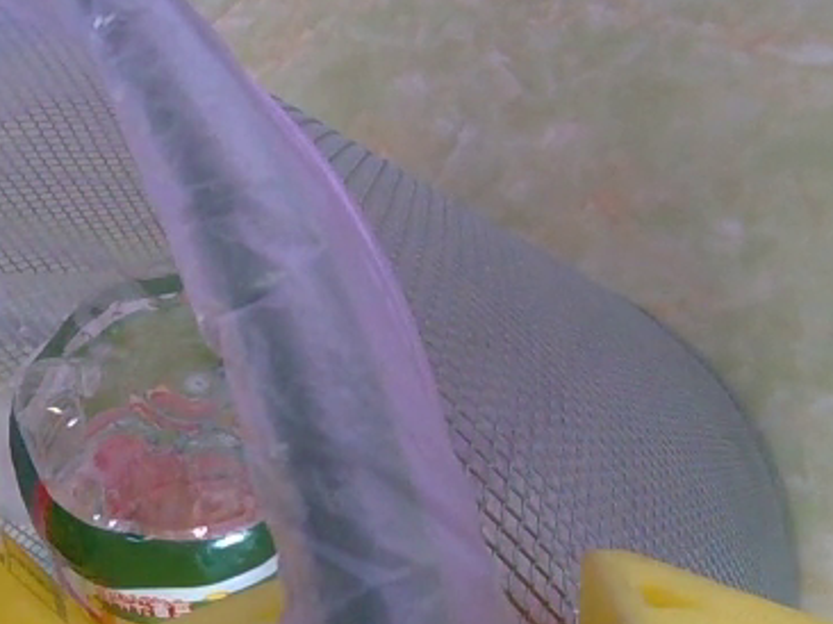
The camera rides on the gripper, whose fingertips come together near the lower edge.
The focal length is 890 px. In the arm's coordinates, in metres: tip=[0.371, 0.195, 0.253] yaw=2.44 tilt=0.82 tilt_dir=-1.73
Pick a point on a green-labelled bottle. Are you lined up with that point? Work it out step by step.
Green-labelled bottle: at (146, 488)
Going straight down, the gripper lands at: (827, 500)
Offset right in the picture: about -0.066 m
Offset up in the picture: about 0.012 m
Picture right, in the arm's axes = (cos(yaw), sin(yaw)) = (cos(2.44), sin(2.44)) = (-0.764, 0.645)
Picture up, in the arm's axes = (-sin(yaw), cos(yaw)) = (-0.645, -0.764)
Move = offset right * picture right + offset up * picture up = -0.066 * (-0.764, 0.645) + 0.012 * (-0.645, -0.764) = (0.043, -0.052) m
New position = tip + move = (0.371, 0.195) + (0.043, -0.052) = (0.414, 0.143) m
Length of the move = sqrt(0.043^2 + (-0.052)^2) = 0.067 m
Lined up (within 0.02 m)? 0.067 >= 0.02, so no
